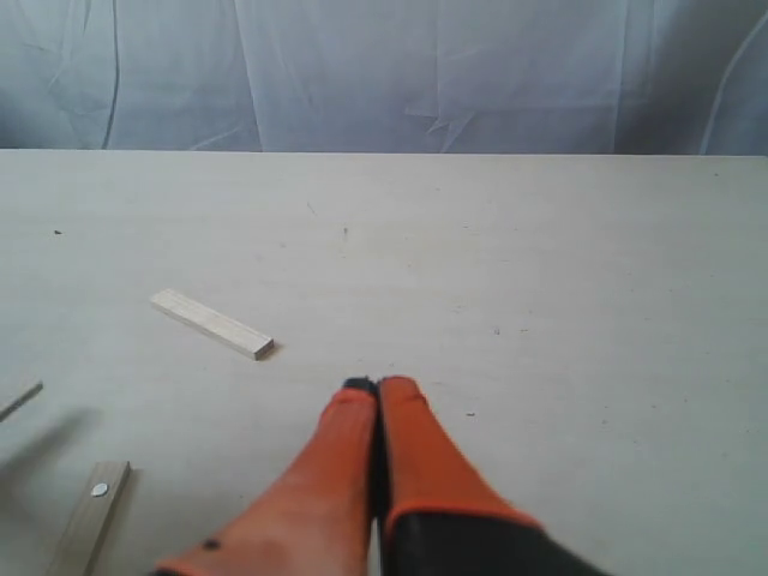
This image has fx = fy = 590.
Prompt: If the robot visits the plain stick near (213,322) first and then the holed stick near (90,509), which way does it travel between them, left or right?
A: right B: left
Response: B

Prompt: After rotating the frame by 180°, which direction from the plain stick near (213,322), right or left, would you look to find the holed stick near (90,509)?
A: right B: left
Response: A

